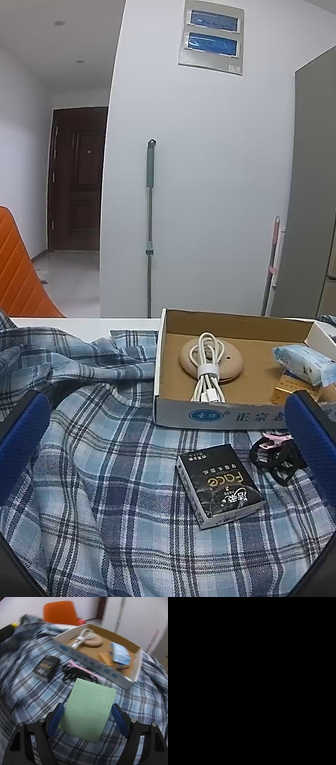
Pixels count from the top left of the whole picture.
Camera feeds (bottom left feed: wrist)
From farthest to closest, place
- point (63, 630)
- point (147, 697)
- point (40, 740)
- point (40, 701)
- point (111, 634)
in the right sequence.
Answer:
point (63, 630) > point (111, 634) > point (147, 697) > point (40, 701) > point (40, 740)

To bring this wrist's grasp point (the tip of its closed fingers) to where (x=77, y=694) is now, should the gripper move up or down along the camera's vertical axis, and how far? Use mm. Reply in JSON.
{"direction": "up", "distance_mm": 20}

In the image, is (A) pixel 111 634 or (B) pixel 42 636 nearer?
(B) pixel 42 636

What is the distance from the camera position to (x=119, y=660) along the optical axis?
161 millimetres

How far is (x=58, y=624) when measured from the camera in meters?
0.382

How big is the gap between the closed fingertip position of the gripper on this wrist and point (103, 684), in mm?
68

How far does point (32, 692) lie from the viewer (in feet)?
0.476

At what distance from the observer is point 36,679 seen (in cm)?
16.5

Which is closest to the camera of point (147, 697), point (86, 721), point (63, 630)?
point (86, 721)

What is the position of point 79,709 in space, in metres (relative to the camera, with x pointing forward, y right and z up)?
(0.110, -0.007, -0.041)

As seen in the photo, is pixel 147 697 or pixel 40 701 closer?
pixel 40 701

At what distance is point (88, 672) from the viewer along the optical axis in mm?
163

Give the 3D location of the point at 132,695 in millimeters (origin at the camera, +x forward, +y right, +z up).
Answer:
(166, 118, -35)

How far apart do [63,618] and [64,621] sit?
49mm

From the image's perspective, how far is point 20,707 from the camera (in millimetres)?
121

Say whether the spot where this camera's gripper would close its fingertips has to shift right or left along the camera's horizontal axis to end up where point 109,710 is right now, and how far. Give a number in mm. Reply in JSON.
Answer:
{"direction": "right", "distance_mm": 30}

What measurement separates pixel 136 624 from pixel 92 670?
4.042 feet

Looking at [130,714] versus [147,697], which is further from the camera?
[147,697]

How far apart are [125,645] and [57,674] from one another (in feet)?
0.855

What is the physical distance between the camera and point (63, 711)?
10.8 cm

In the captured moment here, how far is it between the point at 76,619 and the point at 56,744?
40.41 inches

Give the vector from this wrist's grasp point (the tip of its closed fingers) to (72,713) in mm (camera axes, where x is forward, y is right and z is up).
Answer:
(-18, -24, -7)

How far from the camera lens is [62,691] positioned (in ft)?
0.506

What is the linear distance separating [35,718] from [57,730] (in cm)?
4.7

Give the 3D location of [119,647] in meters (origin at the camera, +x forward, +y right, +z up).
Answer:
(0.180, 0.093, 0.088)

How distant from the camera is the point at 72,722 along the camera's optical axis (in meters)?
0.107

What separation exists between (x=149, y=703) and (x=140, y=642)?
124.4 centimetres
